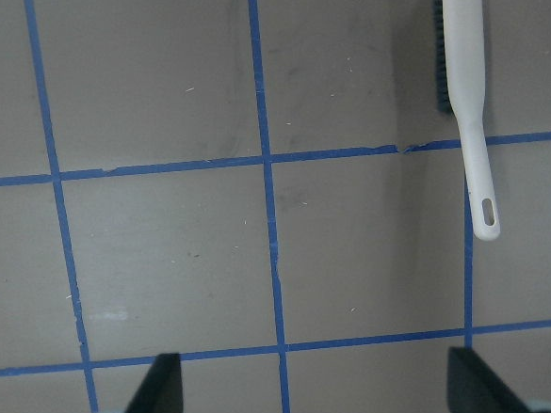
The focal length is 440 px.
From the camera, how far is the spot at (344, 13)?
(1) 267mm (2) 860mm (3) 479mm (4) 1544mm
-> (3)
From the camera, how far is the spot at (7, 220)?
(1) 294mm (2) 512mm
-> (2)
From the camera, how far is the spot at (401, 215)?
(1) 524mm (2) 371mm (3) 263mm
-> (1)
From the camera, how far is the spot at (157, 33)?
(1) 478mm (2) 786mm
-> (1)
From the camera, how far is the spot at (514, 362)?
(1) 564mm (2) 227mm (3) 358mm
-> (1)
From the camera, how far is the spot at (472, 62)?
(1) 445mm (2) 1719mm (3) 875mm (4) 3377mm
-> (1)
